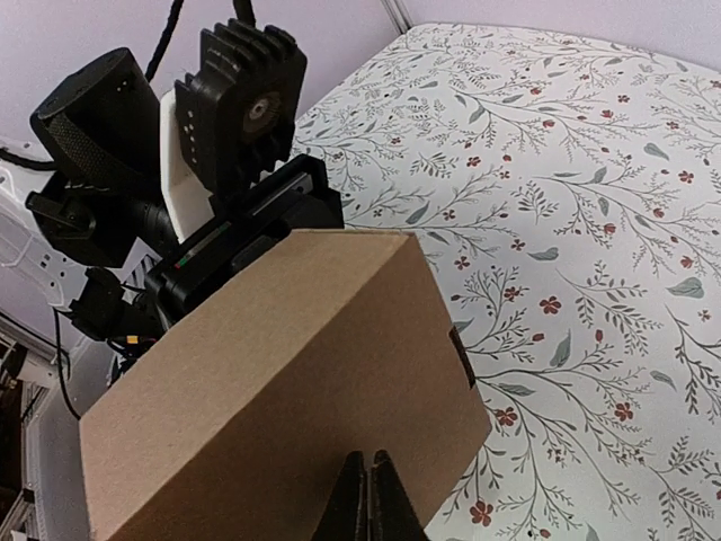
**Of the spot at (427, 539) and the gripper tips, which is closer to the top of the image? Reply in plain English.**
The gripper tips are closer to the top edge than the spot at (427, 539).

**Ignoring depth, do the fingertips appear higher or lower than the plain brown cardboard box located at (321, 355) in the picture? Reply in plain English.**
The fingertips are lower in the picture.

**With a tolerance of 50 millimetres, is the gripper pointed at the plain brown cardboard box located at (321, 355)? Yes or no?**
Yes

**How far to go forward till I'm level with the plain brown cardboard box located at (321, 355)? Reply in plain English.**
Projected onto the approach axis, the distance from the fingertips to the plain brown cardboard box located at (321, 355) comes to 7 millimetres.

